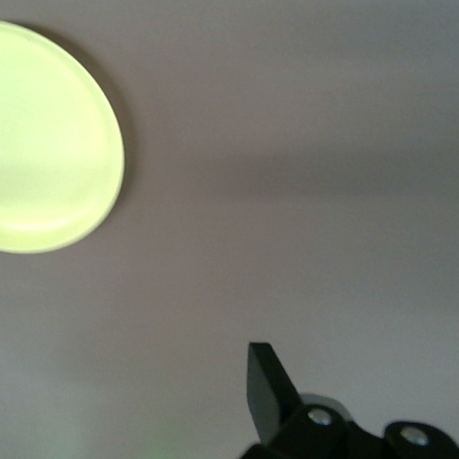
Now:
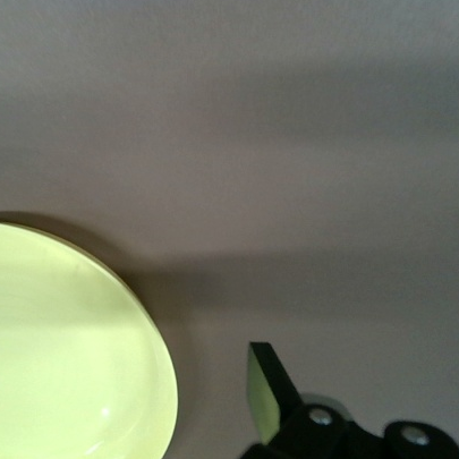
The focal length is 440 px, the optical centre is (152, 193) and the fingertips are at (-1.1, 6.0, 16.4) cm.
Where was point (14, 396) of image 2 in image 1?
[12, 166]
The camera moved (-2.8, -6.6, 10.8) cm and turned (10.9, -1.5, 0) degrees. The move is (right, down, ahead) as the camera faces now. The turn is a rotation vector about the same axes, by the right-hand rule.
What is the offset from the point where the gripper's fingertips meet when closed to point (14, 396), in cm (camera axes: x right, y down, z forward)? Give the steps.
Same point in image 1: (12, 166)
Lens distortion: small
Corrected for the turn = (12, 166) rotated by (-10.9, 1.5, 0) degrees = (24, 250)
Shift in y = 250 − 396 = -146 px
Pixels from centre = 250 − 193 = 57 px
Depth = (focal length × move down − pixels from centre × move ahead) ÷ shift = (440 × (-6.6) − 57 × 10.8) ÷ (-146) = (-2904 − 615.6) ÷ (-146) = -3519.6 ÷ (-146) = 24.1 cm
Right of the camera ≈ -7.7 cm
Down from the camera ≈ 11.2 cm
Offset = (right, down, depth) − fingertips = (-7.7, 11.2, 24.1) − (-1.1, 6.0, 16.4) = (-6.6, 5.2, 7.7) cm
Is that point where the fingertips would close? no
